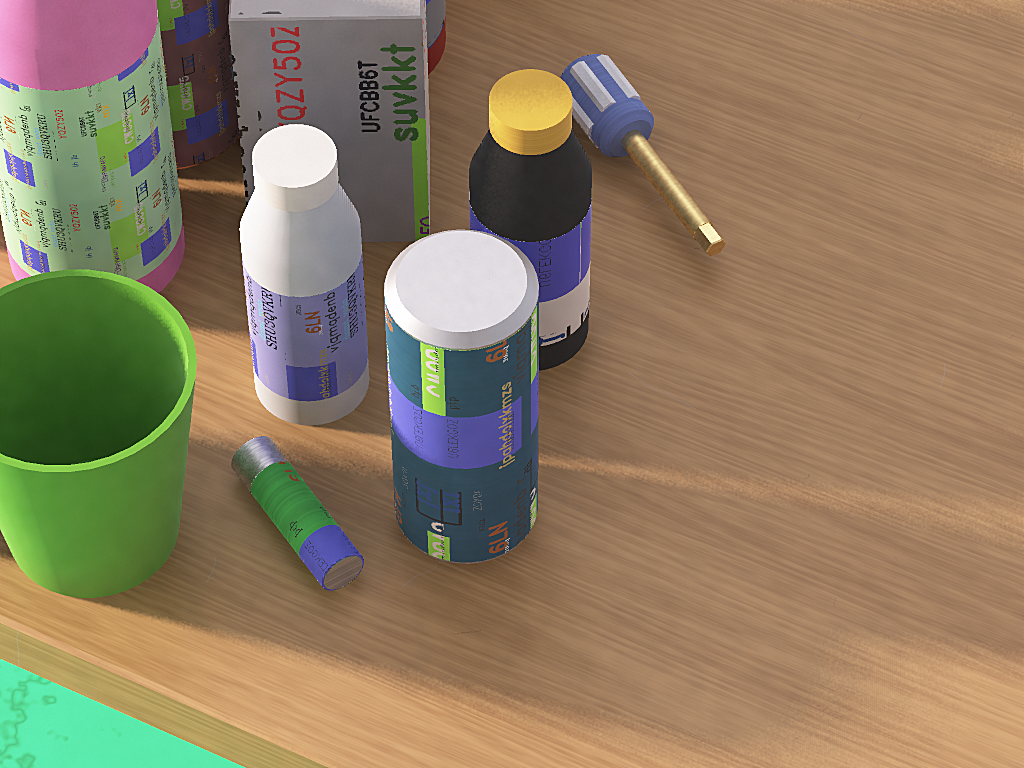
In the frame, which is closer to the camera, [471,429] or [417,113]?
[471,429]

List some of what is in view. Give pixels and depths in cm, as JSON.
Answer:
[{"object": "cup", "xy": [85, 406], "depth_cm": 127.6}, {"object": "bottle", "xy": [539, 200], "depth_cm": 125.2}]

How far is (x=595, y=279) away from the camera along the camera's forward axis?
1.354 meters

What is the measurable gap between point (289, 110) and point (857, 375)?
23.9cm

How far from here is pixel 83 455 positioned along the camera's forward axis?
129.3 centimetres

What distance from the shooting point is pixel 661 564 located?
4.166 ft

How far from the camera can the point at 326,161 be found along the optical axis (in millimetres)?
1220

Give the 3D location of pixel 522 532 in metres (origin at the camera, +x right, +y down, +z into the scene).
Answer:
(0.004, 0.054, 1.267)

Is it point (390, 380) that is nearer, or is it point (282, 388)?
point (390, 380)

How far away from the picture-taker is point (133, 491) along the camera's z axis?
1205 mm

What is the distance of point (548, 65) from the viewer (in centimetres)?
142.5

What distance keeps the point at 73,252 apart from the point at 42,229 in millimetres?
15

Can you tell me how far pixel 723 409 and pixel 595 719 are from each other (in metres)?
0.148

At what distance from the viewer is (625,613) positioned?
49.46 inches

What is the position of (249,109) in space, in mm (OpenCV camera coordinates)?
(-99, -103, 1303)

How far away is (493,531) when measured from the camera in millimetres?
1253

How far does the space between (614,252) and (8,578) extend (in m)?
0.274
